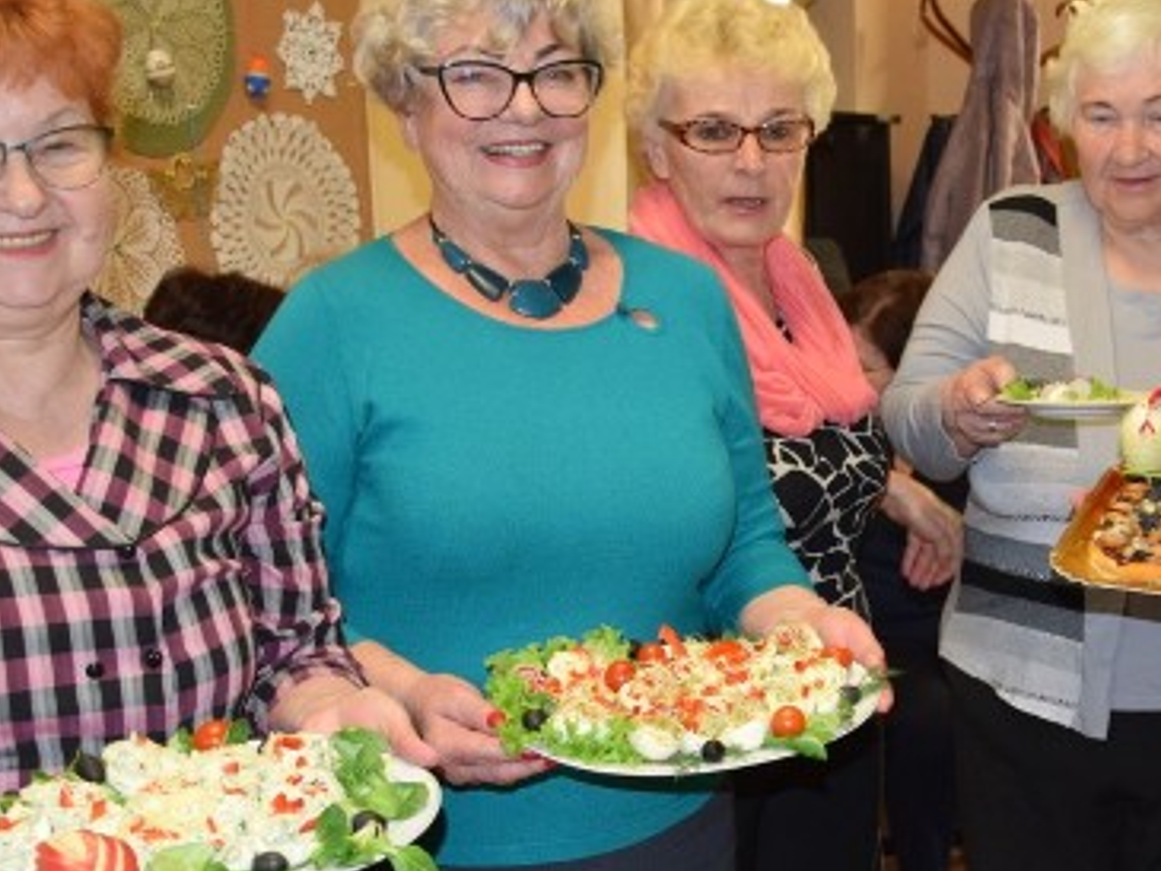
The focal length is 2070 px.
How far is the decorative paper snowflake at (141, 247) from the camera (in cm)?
343.6
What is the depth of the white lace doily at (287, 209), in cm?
372.3
